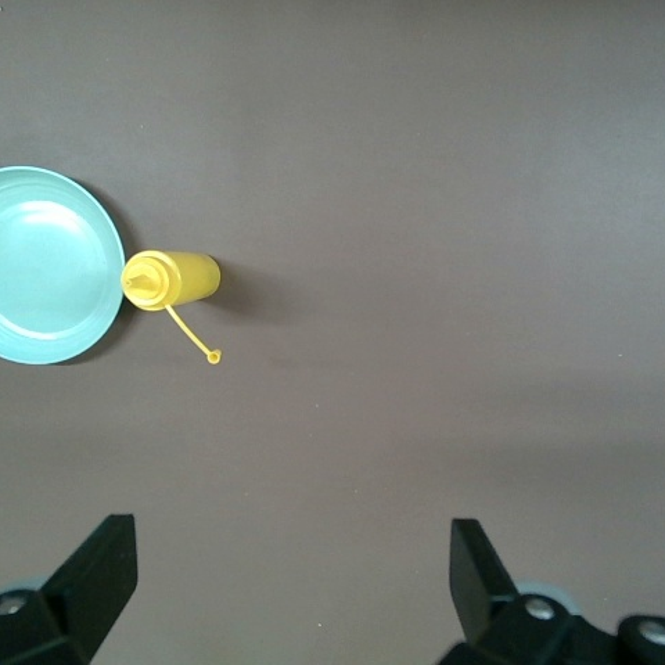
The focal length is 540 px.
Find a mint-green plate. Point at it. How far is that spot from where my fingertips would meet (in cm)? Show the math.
Where the fingertips would meet: at (297, 530), depth ≈ 16.4 cm
Mint-green plate: at (27, 245), depth ≈ 55.4 cm
Ahead = object depth - fingertip depth = 55.4 - 16.4 = 39.0 cm
Right of the fingertips ≈ -30.8 cm
Down from the fingertips ≈ -15.2 cm
Distance = sqrt(ahead^2 + right^2 + down^2) = sqrt(39.0^2 + (-30.8)^2 + (-15.2)^2) = 52.0 cm
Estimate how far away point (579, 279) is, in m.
0.547
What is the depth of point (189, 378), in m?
0.576
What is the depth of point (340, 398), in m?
0.572
